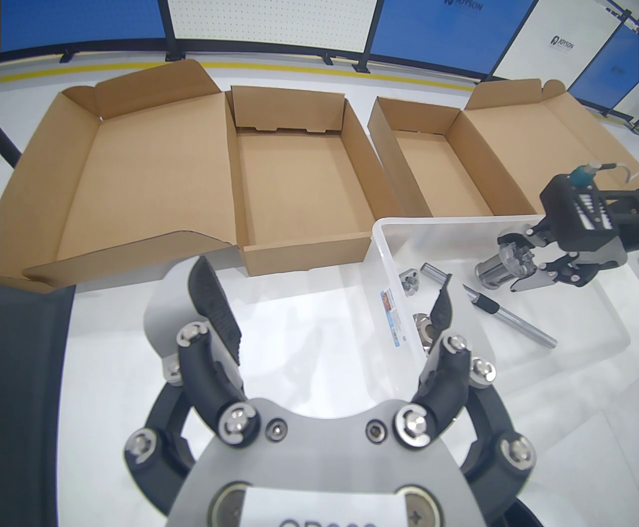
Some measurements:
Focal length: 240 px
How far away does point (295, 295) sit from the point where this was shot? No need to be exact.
31 centimeters.
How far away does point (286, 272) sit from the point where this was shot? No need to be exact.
32 centimeters.
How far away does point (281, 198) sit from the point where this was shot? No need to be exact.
37 centimeters.
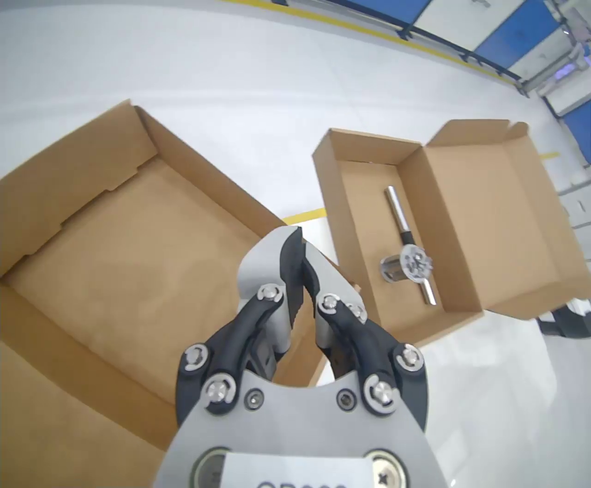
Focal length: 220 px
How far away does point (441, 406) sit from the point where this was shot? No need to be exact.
34 centimeters.
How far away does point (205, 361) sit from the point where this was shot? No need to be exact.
7 centimeters.
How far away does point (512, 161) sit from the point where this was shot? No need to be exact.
42 centimeters.
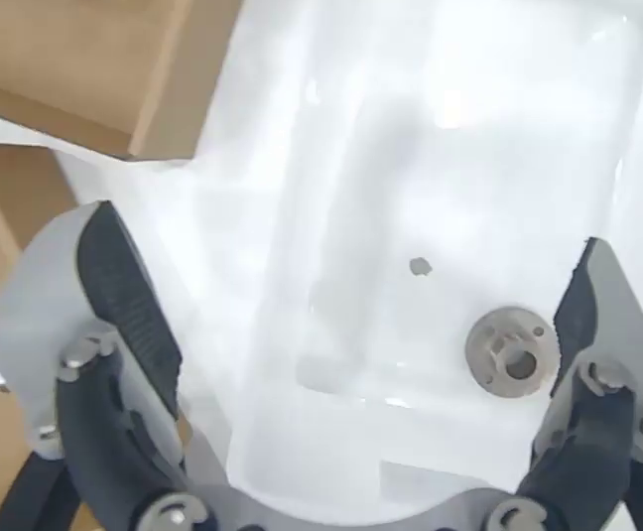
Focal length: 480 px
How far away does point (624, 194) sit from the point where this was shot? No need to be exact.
28 centimeters.
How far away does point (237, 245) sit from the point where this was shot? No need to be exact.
30 centimeters.
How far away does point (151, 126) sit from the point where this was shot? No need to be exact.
23 centimeters.
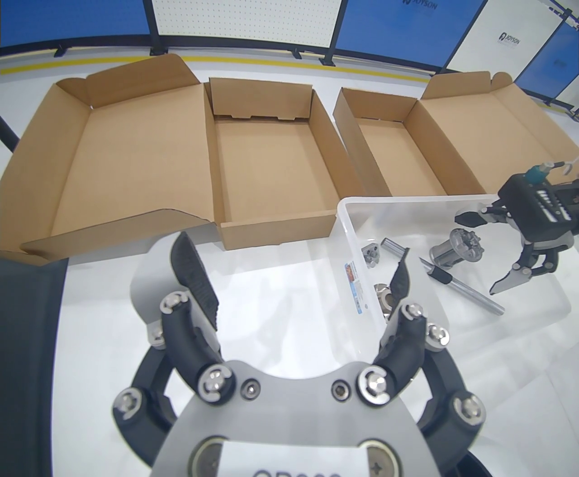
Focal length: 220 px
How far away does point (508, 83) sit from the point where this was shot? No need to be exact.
49 centimeters.
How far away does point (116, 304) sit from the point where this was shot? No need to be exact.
26 centimeters.
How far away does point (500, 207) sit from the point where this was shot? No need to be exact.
28 centimeters.
